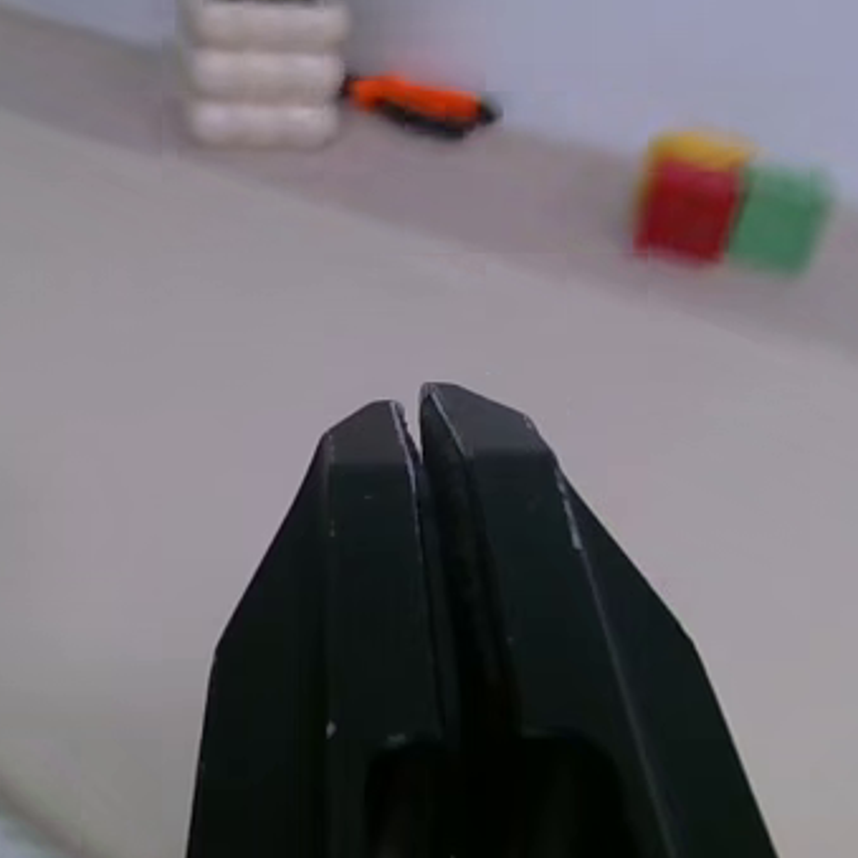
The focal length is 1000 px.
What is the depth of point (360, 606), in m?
0.06
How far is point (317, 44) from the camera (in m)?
0.54
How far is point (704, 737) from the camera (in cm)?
6.0
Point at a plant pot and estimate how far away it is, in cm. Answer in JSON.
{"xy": [264, 69], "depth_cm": 53.4}
